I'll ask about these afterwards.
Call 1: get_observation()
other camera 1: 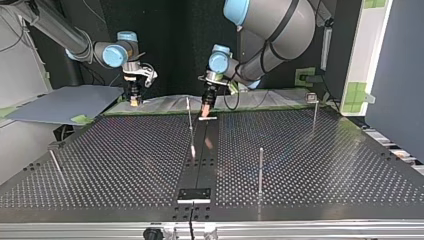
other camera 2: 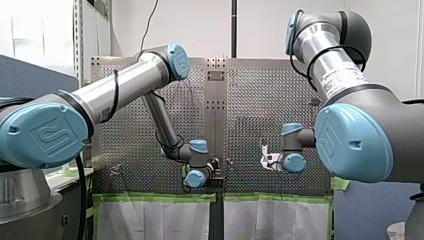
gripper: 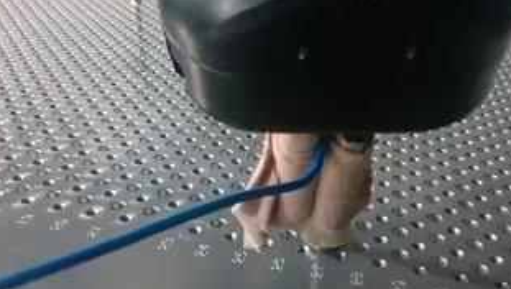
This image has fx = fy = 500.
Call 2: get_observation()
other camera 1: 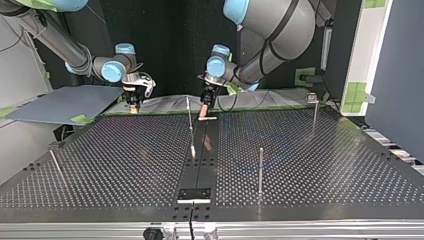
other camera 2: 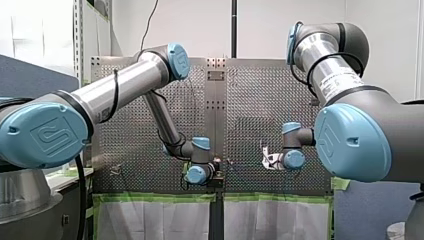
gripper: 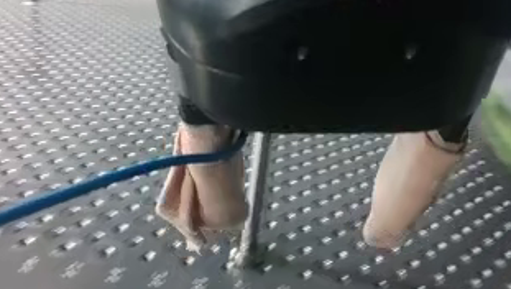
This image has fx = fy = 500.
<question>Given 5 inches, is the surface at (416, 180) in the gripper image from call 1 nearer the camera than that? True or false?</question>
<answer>false</answer>
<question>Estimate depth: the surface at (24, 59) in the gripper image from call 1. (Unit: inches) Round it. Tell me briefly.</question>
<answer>Its depth is about 20 inches.</answer>
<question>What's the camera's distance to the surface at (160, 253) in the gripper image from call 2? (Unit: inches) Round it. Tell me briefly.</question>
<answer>About 10 inches.</answer>
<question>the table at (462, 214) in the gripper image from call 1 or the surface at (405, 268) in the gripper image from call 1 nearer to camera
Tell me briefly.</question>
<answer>The surface at (405, 268) in the gripper image from call 1 is in front.</answer>
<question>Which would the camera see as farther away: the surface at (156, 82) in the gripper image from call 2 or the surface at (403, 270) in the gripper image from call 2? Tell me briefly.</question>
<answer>The more distant is the surface at (156, 82) in the gripper image from call 2.</answer>
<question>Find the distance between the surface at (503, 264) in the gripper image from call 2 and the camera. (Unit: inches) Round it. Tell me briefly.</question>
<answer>11 inches, roughly.</answer>
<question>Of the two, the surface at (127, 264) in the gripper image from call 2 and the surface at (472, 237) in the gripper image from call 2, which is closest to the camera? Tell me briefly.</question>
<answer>Going with the surface at (127, 264) in the gripper image from call 2.</answer>
